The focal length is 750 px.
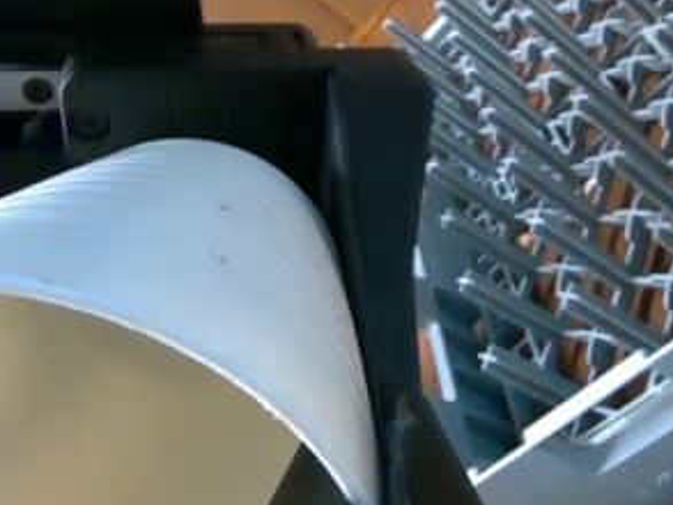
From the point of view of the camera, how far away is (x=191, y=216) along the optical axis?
88 mm

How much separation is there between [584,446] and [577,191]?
209 mm

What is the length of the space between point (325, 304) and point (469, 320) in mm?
405

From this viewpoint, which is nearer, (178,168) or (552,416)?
(178,168)

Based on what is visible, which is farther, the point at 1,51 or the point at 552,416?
the point at 552,416

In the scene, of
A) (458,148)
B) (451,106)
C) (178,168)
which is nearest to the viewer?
(178,168)

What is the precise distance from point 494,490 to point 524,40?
38.9cm

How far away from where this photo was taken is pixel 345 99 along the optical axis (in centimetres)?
13.8

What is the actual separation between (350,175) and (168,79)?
0.040 meters

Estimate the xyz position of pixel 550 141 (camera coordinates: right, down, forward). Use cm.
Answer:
(15.4, -8.0, 52.6)

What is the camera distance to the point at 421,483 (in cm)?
7.1

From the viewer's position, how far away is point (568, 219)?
0.466 m

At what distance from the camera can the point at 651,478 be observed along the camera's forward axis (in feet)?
1.116

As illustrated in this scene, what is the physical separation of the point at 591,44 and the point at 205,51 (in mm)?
451

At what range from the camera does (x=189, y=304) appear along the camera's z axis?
2.76 inches

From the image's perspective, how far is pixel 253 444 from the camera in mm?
129

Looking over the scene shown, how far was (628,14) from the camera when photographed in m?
0.510

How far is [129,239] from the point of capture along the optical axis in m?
0.077

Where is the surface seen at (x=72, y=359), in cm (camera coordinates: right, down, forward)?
(-4.2, 1.7, 12.3)

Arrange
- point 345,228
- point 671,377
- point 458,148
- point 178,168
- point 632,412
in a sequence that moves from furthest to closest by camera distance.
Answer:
point 458,148
point 632,412
point 671,377
point 345,228
point 178,168

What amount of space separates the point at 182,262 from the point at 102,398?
5.8cm

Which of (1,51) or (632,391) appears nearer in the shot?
(1,51)

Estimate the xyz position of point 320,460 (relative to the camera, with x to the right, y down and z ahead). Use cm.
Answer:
(-0.1, 2.0, 7.6)
